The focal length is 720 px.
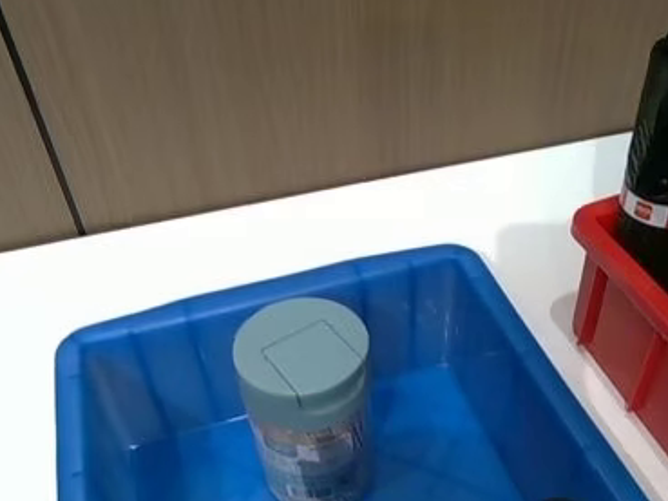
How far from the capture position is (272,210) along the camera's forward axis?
46.7 cm

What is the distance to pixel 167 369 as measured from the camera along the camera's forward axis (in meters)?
0.29

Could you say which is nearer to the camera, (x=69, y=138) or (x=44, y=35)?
(x=44, y=35)

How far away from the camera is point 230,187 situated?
18.26 inches

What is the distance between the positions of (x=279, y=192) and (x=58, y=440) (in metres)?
0.27

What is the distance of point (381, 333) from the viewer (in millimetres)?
317

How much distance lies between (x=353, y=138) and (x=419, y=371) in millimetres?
187

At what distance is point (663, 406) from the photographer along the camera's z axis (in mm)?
297

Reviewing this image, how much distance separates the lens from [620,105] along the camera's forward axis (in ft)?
1.68

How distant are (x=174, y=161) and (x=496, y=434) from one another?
10.19 inches

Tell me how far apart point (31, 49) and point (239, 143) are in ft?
0.41

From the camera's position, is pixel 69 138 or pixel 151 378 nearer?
pixel 151 378

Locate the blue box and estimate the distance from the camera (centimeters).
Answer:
(95,400), 27.5 centimeters

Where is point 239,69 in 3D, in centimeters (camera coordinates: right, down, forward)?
(-5.4, -10.3, 42.0)

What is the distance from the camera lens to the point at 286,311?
0.26 metres

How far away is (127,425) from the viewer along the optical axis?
303mm

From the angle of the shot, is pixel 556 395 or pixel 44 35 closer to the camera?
pixel 556 395

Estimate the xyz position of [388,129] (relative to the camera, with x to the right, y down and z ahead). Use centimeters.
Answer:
(3.6, -7.9, 47.0)
